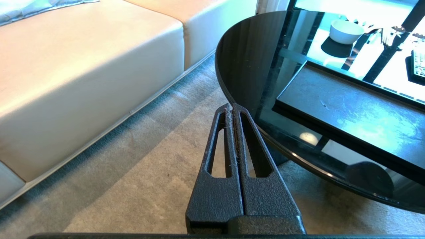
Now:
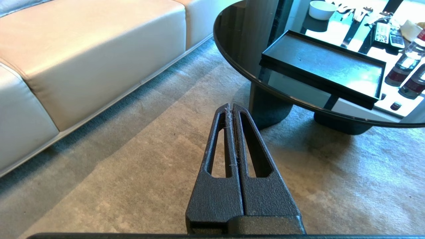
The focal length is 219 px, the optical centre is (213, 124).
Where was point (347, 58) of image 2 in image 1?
[384, 102]
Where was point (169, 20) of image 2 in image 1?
[164, 41]
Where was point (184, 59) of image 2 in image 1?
[183, 78]
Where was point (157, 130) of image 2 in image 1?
[148, 170]
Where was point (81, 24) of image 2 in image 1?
[54, 51]
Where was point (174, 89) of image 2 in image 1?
[170, 116]
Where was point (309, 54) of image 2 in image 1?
[336, 96]
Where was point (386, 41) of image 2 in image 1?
out of view
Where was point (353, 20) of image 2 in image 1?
[382, 43]
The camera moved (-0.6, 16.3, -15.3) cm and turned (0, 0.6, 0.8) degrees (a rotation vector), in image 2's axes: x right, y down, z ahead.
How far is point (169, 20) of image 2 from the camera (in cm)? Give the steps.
In image 1: (164, 41)
Lens distortion: small
Corrected for the turn = (164, 41) rotated by (0, -0.6, -0.8) degrees = (160, 42)
Disparity in y = 42 - 20 = 22 px
Pixels from centre = 42 - 124 = -82 px
Depth = (focal length × move down - pixels from centre × move ahead) / disparity = (219 × 16.3 - (-82) × (-15.3)) / 22 = (3569.7 - 1254.6) / 22 = 2315.1 / 22 = 105.2 cm
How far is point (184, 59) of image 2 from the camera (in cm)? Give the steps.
In image 1: (183, 78)
Lens distortion: small
Corrected for the turn = (183, 78) rotated by (0, -0.6, -0.8) degrees = (180, 78)
Disparity in y = 78 - 59 = 19 px
Pixels from centre = 78 - 124 = -46 px
Depth = (focal length × move down - pixels from centre × move ahead) / disparity = (219 × 16.3 - (-46) × (-15.3)) / 19 = (3569.7 - 703.8) / 19 = 2865.9 / 19 = 150.8 cm
